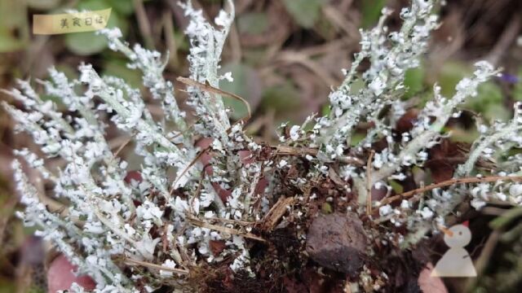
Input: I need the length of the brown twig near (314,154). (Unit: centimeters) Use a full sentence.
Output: End to end, the brown twig near (314,154) spans about 2.4 cm.
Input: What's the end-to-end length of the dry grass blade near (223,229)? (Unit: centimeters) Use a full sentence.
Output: The longest measurement of the dry grass blade near (223,229) is around 2.0 cm.
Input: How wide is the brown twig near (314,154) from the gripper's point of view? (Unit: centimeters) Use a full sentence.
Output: The real-world width of the brown twig near (314,154) is close to 0.2 cm.
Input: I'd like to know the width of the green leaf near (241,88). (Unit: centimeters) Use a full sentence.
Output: The real width of the green leaf near (241,88) is roughly 2.0 cm.
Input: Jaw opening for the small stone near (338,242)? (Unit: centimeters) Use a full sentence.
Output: To grasp the small stone near (338,242), the gripper must open about 1.5 cm.
